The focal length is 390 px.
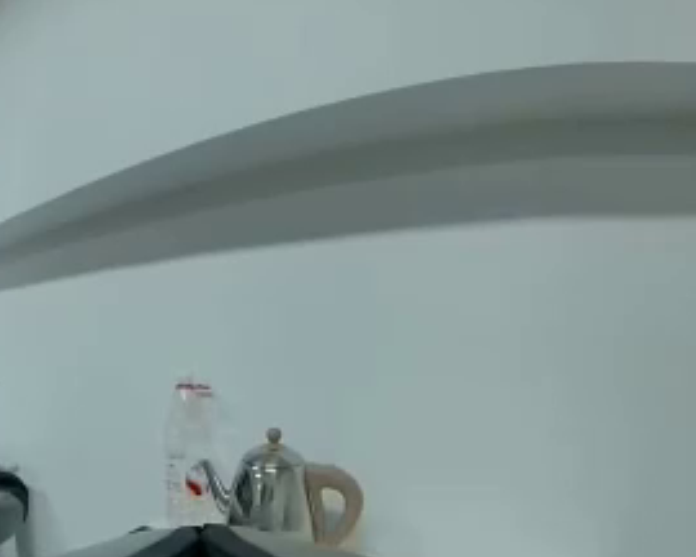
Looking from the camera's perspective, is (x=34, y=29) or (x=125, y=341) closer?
(x=125, y=341)

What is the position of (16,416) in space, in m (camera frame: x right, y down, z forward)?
(-1.031, 0.427, 0.882)

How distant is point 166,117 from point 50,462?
3.291 feet

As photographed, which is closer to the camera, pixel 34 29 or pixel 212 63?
pixel 212 63

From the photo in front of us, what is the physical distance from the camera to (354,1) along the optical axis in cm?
58.8

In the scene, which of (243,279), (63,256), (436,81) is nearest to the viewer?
(436,81)

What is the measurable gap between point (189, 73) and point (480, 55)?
1.598 feet

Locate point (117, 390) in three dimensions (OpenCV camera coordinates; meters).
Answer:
(-0.537, 0.263, 0.782)

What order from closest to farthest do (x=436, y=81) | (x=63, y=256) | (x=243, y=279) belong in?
(x=436, y=81), (x=243, y=279), (x=63, y=256)

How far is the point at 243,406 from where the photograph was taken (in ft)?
2.289

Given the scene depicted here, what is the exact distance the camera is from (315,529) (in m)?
0.513

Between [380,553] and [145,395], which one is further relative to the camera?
[145,395]

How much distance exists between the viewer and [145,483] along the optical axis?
725mm

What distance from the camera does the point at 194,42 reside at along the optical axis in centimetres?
66.9

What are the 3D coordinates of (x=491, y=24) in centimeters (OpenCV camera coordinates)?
(21.4, -34.8, 52.6)

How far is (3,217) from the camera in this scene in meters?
0.793

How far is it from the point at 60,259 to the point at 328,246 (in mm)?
788

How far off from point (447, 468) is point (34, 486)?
1177mm

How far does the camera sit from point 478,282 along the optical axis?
634mm

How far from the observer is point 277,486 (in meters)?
0.509

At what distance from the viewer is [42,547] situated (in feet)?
2.575

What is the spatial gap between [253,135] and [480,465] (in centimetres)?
63.9

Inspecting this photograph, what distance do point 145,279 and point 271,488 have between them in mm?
556
